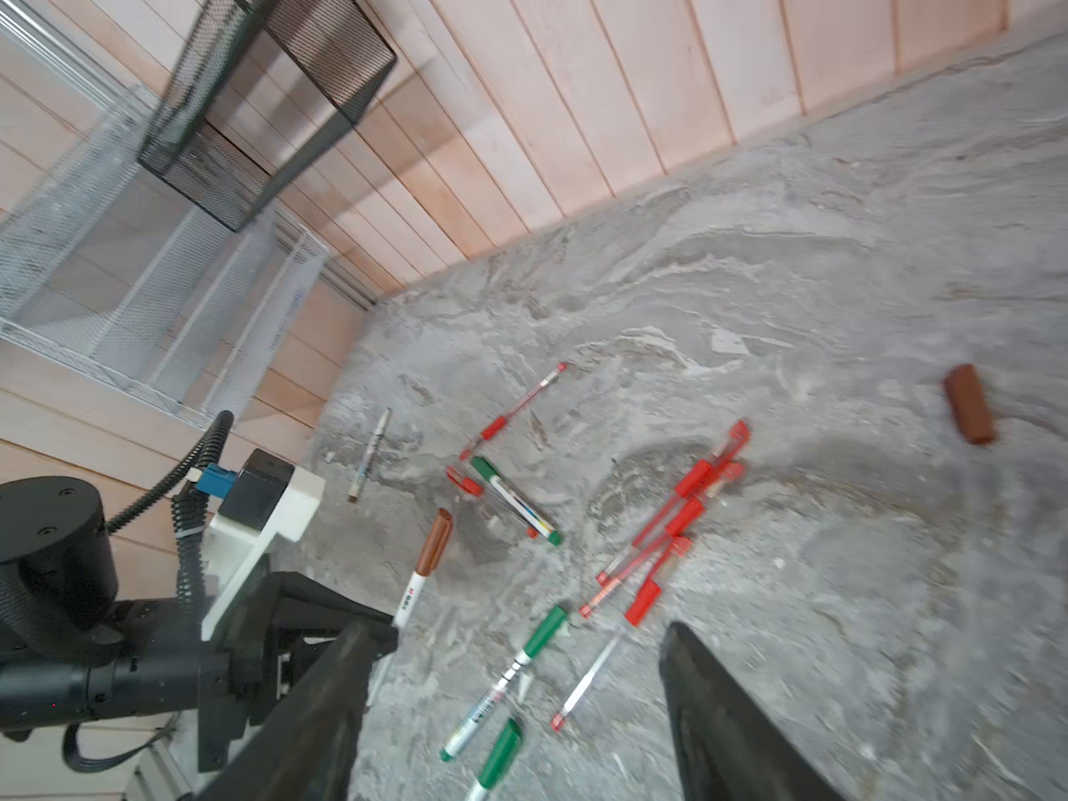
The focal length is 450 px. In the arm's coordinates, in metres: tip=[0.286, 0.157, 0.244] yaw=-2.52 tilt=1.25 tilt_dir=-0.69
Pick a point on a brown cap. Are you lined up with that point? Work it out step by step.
Brown cap: pixel (964, 390)
Where the gripper would land if lowered vertically: (776, 729)
Gap right in the picture: about 0.148 m
Gap up in the picture: about 0.133 m
Picture right, in the arm's axes = (cos(yaw), sin(yaw)) = (cos(-2.52), sin(-2.52)) = (-0.813, -0.582)
Picture up, in the arm's axes = (-sin(yaw), cos(yaw)) = (0.582, -0.813)
Move = gap right * picture right + gap up * picture up = 0.148 * (-0.813, -0.582) + 0.133 * (0.582, -0.813) = (-0.043, -0.194) m
New position = tip + move = (0.286, 0.157) + (-0.043, -0.194) = (0.243, -0.037) m
Distance to move = sqrt((-0.043)^2 + (-0.194)^2) = 0.199 m
Lined up (within 0.02 m)? 0.199 >= 0.02, so no
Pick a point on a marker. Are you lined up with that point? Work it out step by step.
Marker: pixel (479, 462)
Where the gripper would land if lowered vertically: (776, 729)
Gap right in the picture: about -0.204 m
Gap up in the picture: about 0.222 m
Picture right, in the arm's axes = (cos(yaw), sin(yaw)) = (cos(-2.52), sin(-2.52)) = (-0.813, -0.582)
Picture up, in the arm's axes = (-sin(yaw), cos(yaw)) = (0.582, -0.813)
Move = gap right * picture right + gap up * picture up = -0.204 * (-0.813, -0.582) + 0.222 * (0.582, -0.813) = (0.295, -0.062) m
New position = tip + move = (0.286, 0.157) + (0.295, -0.062) = (0.581, 0.095) m
Distance to move = sqrt(0.295^2 + (-0.062)^2) = 0.301 m
Lined up (within 0.02 m)? 0.301 >= 0.02, so no
